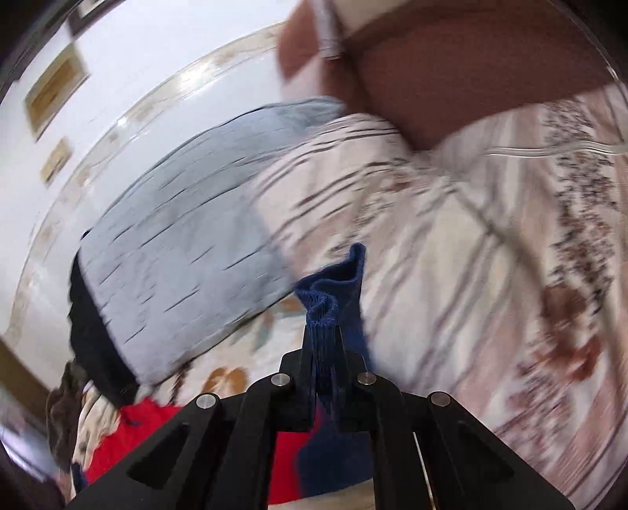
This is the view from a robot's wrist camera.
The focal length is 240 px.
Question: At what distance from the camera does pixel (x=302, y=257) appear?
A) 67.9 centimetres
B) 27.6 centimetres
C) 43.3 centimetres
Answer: B

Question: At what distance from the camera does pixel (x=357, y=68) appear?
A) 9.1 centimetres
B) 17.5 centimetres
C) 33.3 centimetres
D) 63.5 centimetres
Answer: C

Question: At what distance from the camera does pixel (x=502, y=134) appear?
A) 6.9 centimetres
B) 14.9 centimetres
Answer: B

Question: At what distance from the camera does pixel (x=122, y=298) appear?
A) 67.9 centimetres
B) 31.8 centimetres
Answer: B

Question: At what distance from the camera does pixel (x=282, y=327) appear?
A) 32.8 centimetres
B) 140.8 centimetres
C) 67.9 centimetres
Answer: A

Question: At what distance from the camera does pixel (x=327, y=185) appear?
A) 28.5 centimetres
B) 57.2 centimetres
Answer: A

